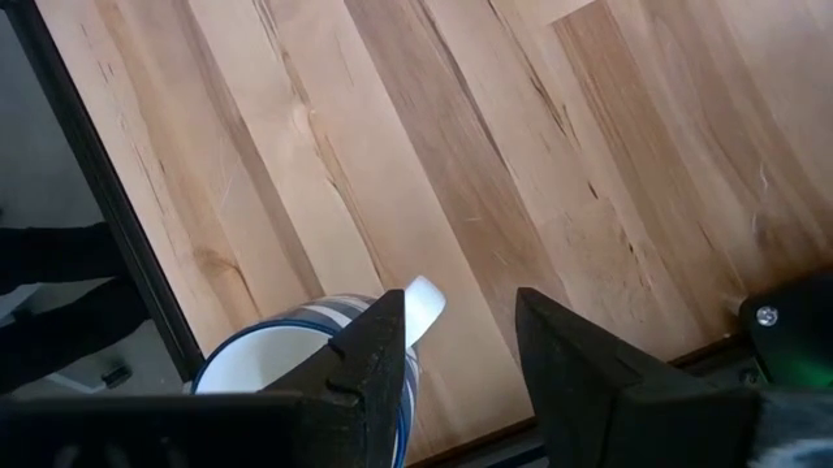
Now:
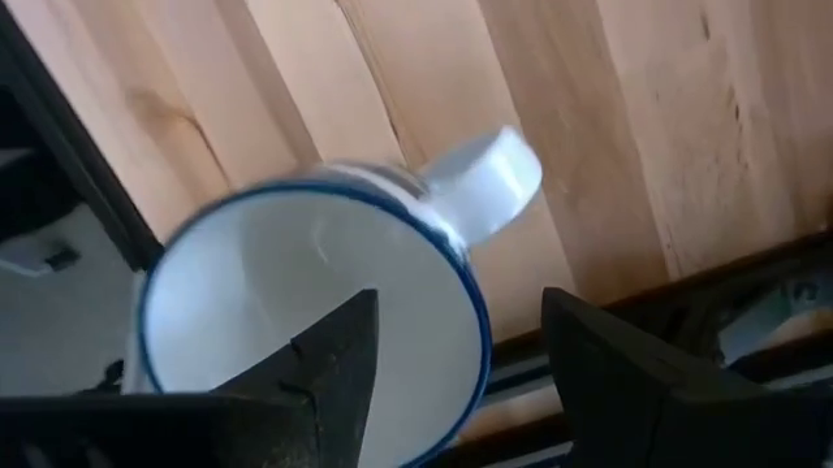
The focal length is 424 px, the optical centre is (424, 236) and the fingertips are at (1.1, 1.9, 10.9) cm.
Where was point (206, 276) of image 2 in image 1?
[232, 378]
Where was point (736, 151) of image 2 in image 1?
[638, 277]
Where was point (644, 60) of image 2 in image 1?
[553, 216]
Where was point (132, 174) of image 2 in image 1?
[191, 306]
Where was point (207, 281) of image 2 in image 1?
[233, 382]
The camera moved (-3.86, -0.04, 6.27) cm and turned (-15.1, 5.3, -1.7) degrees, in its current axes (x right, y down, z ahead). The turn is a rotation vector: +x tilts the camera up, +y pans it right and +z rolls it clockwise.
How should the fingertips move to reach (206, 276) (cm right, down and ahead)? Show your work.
Same point in image 1: (232, 378)
Lens distortion: small, but there's too little parallax to triangulate reliably
Depth by eye ≈ 10.7 cm
Right of the camera = (x - centre x) · depth / focal length = (206 - 424) · 10.7 / 424 = -5.5 cm
Down from the camera = (y - centre y) · depth / focal length = (276 - 236) · 10.7 / 424 = 1.0 cm
From the fingertips = (right, down, depth) - fingertips = (-5.5, 1.0, 10.7) - (1.1, 1.9, 10.9) = (-6.6, -0.9, -0.2) cm
If I closed now, would that point be between the fingertips? no
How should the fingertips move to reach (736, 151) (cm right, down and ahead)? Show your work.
Same point in image 1: (638, 277)
Lens distortion: small
Corrected for the turn = (638, 277) rotated by (15.1, -5.3, 1.7) degrees = (592, 171)
Disparity in x = 592 - 736 = -144 px
Pixels from centre = 592 - 424 = 168 px
Depth = (focal length · move right - pixels from centre · move ahead) / disparity = (424 · (-3.86) - 168 · 6.27) / (-144) = (-1636.64 - 1053.36) / (-144) = -2690 / (-144) = 18.7 cm
Right of the camera = (x - centre x) · depth / focal length = (736 - 424) · 18.7 / 424 = 13.8 cm
Down from the camera = (y - centre y) · depth / focal length = (151 - 236) · 18.7 / 424 = -3.7 cm
From the fingertips = (right, down, depth) - fingertips = (13.8, -3.7, 18.7) - (1.1, 1.9, 10.9) = (12.7, -5.6, 7.8) cm
If I closed now, would that point be between the fingertips? no
